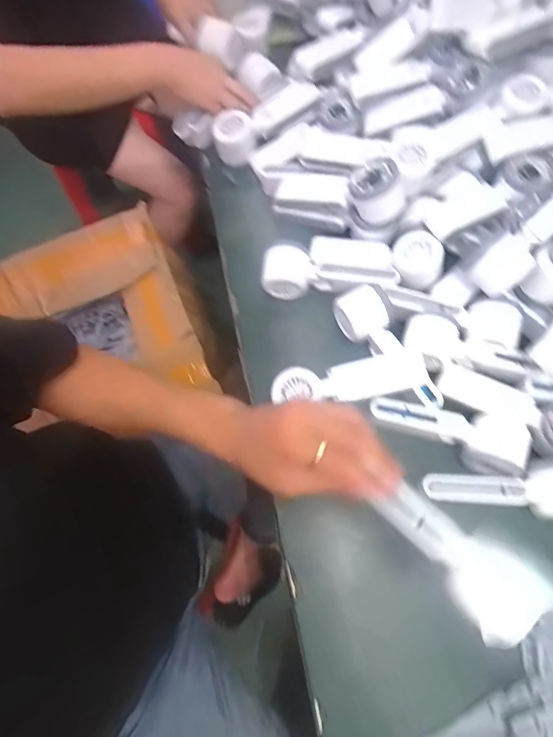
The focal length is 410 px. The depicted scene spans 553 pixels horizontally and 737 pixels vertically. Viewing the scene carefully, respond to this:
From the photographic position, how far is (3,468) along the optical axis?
0.520 meters

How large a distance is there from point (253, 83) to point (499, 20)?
0.328 m

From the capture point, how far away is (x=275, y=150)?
0.603 meters

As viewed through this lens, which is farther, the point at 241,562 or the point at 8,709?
the point at 241,562

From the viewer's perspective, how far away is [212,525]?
62.8 cm

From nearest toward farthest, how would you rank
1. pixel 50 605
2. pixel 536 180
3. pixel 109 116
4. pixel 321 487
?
pixel 321 487 < pixel 536 180 < pixel 50 605 < pixel 109 116

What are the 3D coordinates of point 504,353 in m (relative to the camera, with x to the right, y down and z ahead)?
(0.258, -0.017, 0.464)

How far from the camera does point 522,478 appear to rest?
43.2 cm

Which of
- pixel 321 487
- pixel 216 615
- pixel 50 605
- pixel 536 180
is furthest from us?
pixel 216 615

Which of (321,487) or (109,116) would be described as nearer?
(321,487)

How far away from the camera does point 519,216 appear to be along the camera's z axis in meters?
0.459

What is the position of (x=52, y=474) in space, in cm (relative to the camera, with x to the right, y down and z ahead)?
(-29.9, 14.1, 54.7)

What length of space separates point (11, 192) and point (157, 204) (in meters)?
0.836

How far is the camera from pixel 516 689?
39.3 cm

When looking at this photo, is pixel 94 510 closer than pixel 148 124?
Yes

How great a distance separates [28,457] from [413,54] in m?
0.726

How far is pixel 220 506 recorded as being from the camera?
0.622 meters

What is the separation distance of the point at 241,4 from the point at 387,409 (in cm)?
65.9

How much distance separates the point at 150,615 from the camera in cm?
57.3

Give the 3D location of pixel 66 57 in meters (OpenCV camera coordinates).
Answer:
(-0.256, -0.379, 0.501)

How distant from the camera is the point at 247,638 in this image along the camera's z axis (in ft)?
3.046

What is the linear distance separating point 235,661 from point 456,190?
1.004 metres

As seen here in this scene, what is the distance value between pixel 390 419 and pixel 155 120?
874 mm
